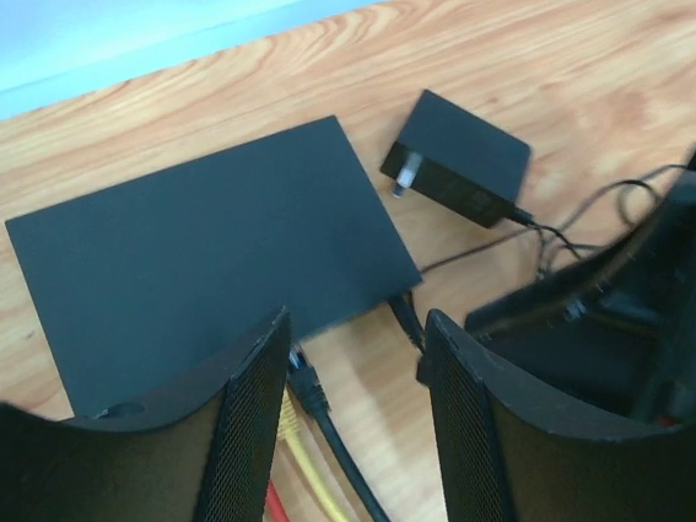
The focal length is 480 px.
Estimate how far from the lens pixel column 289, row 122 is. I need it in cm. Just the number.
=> 27.3
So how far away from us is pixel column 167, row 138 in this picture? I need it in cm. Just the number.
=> 25.6
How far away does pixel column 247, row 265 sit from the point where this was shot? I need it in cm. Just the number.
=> 21.7
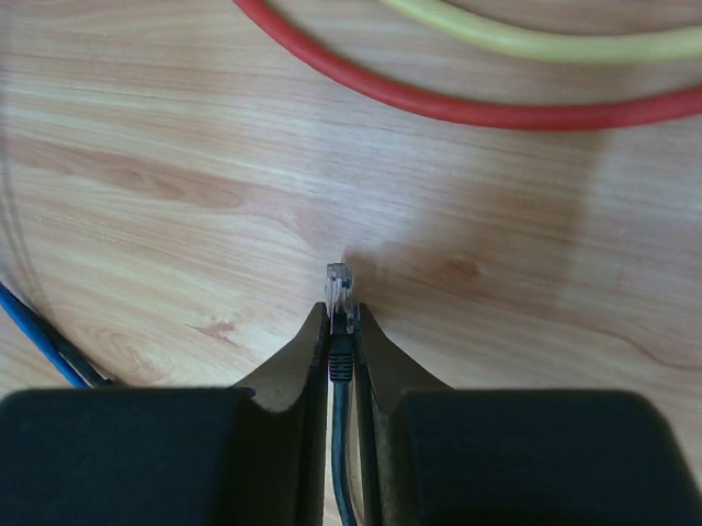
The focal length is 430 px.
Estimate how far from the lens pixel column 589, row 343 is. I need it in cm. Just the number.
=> 12.2
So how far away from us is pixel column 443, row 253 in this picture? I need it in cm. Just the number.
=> 13.0
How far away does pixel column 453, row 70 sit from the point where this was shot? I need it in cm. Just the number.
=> 11.1
